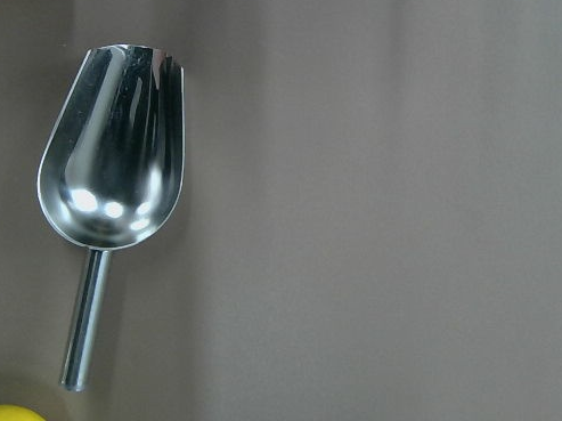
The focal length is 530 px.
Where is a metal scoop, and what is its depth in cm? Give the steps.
Location: (111, 170)
Edge pixels: (38, 189), (151, 234)
Size in the image = √((151 − 38)² + (234 − 189)²) = 122 px
Real size ≈ 8.2 cm
Depth = focal length × real size ÷ size in the image = 530 × 8.2 ÷ 122 = 35.6 cm
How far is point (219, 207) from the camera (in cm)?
40.1
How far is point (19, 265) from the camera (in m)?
0.401
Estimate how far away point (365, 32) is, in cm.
39.7
